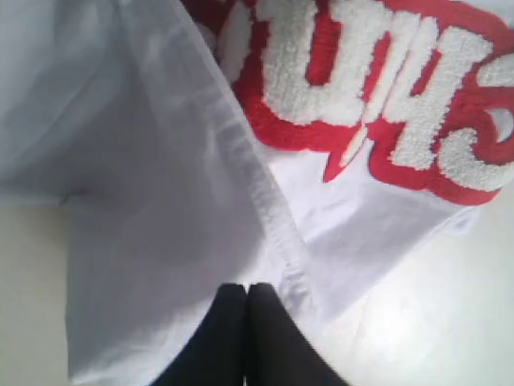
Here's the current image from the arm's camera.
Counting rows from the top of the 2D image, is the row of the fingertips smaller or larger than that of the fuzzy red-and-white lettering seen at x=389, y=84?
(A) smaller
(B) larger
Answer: B
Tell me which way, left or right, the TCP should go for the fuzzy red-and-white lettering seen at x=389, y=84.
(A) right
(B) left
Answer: A
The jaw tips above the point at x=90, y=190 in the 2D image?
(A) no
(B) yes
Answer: A
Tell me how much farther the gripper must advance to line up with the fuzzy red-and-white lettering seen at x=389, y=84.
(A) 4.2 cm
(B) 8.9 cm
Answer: B
